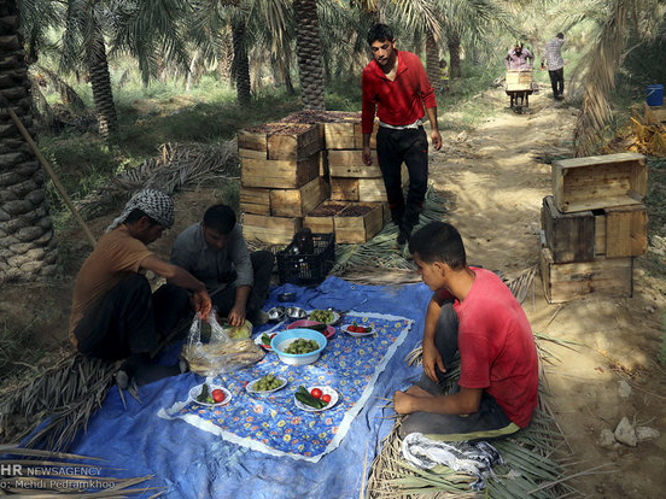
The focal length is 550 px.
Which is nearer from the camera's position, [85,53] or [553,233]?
[553,233]

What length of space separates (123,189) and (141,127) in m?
7.85

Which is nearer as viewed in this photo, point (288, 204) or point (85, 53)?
point (288, 204)

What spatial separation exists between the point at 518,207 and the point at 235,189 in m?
4.03

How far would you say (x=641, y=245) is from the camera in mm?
4285

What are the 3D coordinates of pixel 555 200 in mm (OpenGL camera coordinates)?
(1897, 417, -4639)

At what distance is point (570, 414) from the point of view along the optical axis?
11.2 feet

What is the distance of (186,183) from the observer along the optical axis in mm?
8335

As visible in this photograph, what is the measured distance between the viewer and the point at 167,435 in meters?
3.33

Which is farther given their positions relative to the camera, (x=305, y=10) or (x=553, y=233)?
(x=305, y=10)

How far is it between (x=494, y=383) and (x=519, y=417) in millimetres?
264

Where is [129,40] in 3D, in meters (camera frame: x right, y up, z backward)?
(-4.79, 4.94, -12.97)

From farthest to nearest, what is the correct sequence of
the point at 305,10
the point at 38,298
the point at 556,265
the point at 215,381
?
1. the point at 305,10
2. the point at 38,298
3. the point at 556,265
4. the point at 215,381

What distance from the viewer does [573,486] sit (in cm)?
289

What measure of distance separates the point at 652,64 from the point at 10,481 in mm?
13495

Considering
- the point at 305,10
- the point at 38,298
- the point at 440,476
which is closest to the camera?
the point at 440,476

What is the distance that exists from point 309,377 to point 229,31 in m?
17.3

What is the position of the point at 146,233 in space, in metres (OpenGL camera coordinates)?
(-1.28, 0.11, -3.78)

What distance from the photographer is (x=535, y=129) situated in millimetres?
12494

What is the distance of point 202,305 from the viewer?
4.04 metres

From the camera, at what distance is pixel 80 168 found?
399 inches

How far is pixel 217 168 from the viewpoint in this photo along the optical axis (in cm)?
899

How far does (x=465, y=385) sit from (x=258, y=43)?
785 inches
